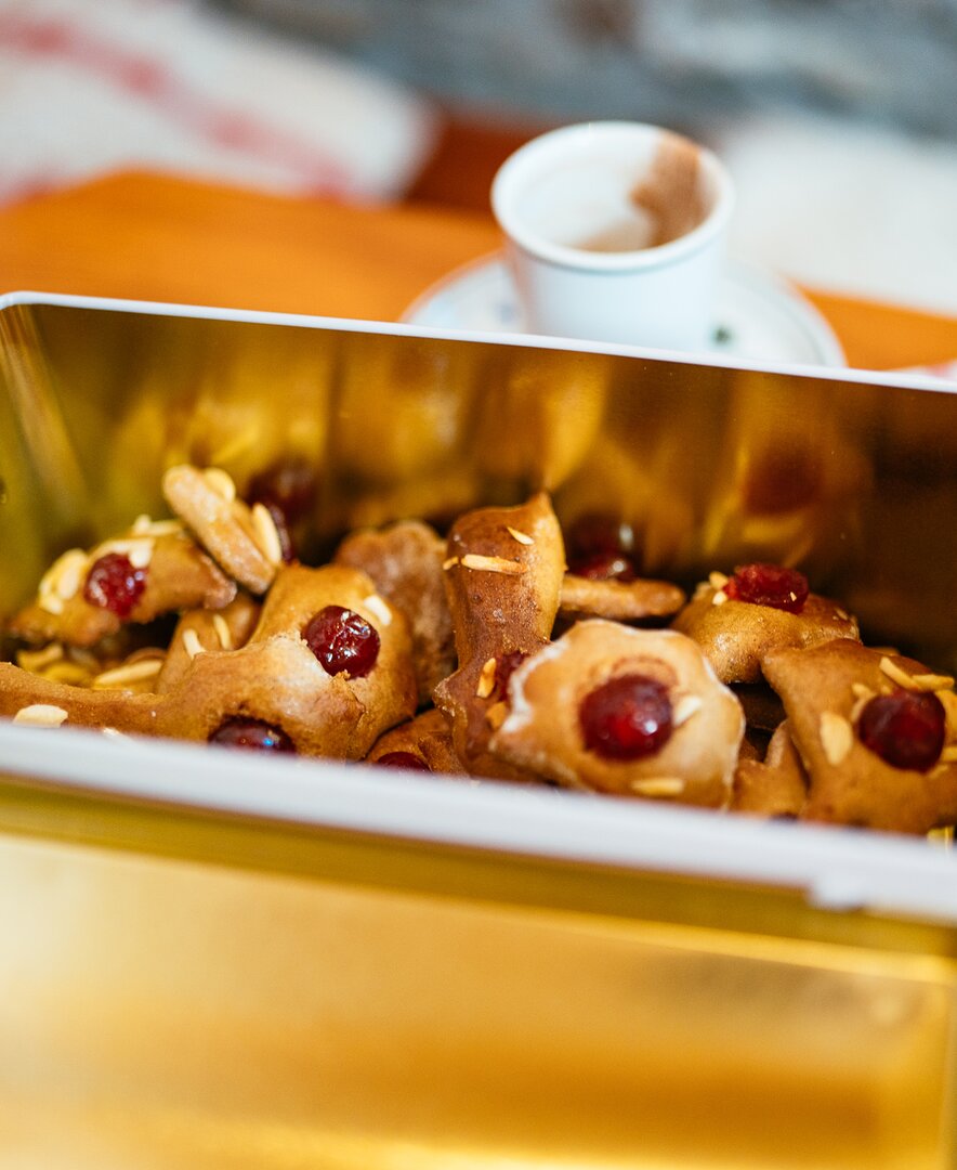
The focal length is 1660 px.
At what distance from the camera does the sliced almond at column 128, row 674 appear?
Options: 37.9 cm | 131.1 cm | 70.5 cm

37.9 cm

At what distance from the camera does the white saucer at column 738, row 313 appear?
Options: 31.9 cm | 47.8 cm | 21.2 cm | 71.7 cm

47.8 cm

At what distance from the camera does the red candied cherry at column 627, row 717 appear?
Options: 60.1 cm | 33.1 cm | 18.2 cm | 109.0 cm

33.1 cm

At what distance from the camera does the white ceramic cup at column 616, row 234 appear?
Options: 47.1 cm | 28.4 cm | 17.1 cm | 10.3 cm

47.1 cm

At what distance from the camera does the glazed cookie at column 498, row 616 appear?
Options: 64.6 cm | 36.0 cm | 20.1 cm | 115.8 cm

36.0 cm

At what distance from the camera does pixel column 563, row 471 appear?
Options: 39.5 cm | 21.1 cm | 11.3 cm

39.5 cm

